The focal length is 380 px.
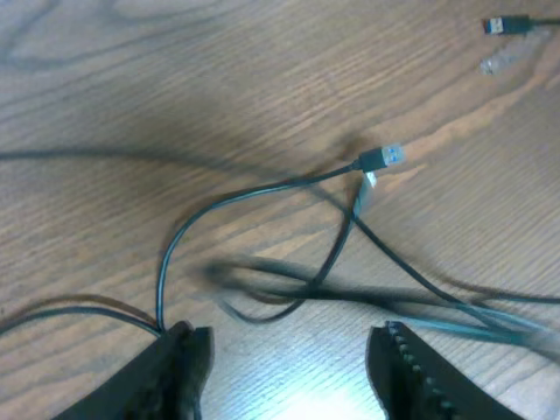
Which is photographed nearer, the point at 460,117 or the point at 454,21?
the point at 460,117

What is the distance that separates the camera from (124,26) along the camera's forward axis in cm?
31.2

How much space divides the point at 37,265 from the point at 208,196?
12.7 centimetres

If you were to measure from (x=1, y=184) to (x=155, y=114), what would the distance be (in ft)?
0.396

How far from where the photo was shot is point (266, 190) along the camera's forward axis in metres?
0.288

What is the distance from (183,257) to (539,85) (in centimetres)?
33.7

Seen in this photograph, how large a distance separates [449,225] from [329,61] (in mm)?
167

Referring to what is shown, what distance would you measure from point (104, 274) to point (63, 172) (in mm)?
83

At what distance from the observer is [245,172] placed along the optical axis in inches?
11.52

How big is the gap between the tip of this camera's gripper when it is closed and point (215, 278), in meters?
0.186

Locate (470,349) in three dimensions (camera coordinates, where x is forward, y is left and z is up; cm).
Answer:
(27.5, -14.1, -10.3)

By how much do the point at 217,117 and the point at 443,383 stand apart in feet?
0.883

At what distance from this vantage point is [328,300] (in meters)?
0.276

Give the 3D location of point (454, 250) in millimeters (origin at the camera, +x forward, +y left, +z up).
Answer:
(290, -136, -31)

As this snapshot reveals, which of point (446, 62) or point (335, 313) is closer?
point (335, 313)

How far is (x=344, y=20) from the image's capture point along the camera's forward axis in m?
0.328

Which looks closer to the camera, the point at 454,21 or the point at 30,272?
the point at 30,272

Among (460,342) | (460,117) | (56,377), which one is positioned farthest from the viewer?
(460,117)

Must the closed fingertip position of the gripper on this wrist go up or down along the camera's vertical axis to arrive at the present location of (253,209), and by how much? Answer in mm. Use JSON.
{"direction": "up", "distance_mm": 34}

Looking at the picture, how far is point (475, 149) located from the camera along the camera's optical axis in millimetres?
310

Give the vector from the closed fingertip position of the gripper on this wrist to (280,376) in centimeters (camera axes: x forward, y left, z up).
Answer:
(16.8, 0.1, -8.2)

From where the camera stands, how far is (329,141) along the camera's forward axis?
0.303 m

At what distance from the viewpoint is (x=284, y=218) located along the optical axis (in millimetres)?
287

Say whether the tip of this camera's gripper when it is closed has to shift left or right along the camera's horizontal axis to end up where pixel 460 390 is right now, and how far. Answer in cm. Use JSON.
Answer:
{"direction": "right", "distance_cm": 2.8}

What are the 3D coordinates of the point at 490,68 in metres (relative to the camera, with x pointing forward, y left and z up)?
(0.328, -0.186, 0.125)

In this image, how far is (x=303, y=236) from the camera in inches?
11.21

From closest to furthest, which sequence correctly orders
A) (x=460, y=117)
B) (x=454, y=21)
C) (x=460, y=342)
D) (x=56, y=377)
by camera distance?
(x=56, y=377), (x=460, y=342), (x=460, y=117), (x=454, y=21)
